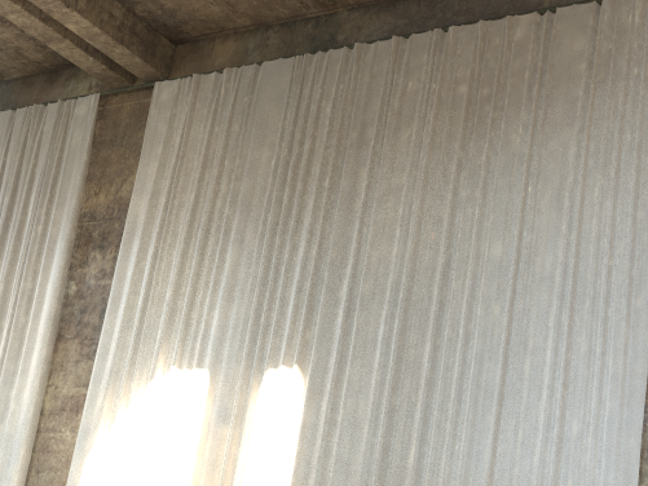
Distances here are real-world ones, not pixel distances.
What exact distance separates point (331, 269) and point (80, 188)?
4.96 meters

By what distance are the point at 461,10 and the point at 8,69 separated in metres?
8.01

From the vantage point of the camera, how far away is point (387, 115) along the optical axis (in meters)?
14.1

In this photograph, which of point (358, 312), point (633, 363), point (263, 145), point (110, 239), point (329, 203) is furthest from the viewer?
point (110, 239)

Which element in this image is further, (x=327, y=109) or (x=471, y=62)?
(x=327, y=109)

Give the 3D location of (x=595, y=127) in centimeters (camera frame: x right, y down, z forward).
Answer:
(293, -125, 1227)

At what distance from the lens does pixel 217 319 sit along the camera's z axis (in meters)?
14.4

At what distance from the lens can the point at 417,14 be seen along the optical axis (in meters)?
14.6

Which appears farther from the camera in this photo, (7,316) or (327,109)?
(7,316)

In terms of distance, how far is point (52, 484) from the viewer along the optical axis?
50.0ft

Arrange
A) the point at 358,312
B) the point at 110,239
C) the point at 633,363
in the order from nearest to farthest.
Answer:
the point at 633,363 < the point at 358,312 < the point at 110,239

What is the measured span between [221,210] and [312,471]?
3992 millimetres

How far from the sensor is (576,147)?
12.3m

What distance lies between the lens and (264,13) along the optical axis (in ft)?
52.1

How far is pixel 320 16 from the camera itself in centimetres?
1563

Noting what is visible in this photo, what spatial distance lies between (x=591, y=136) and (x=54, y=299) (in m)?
8.00

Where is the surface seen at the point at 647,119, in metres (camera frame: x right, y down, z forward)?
(3.40, -1.31, 11.93)

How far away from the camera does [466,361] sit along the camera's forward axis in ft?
39.7

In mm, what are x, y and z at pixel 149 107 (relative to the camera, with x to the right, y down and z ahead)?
(-2449, -1881, 16955)

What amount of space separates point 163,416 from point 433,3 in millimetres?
6130

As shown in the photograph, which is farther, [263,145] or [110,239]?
[110,239]

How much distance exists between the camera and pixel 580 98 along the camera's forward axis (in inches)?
493

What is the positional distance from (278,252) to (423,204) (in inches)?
80.5
